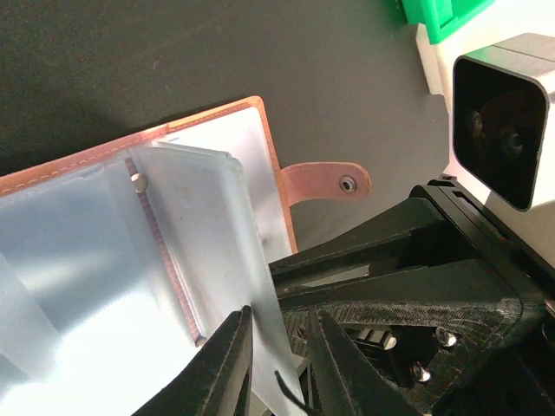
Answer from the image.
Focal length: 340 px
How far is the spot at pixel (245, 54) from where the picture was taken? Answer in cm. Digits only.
16.0

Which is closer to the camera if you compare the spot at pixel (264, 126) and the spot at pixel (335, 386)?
spot at pixel (335, 386)

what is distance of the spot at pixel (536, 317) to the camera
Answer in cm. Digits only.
10.1

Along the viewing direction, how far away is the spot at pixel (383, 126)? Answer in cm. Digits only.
31.3

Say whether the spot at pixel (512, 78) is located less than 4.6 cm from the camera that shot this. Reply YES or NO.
NO

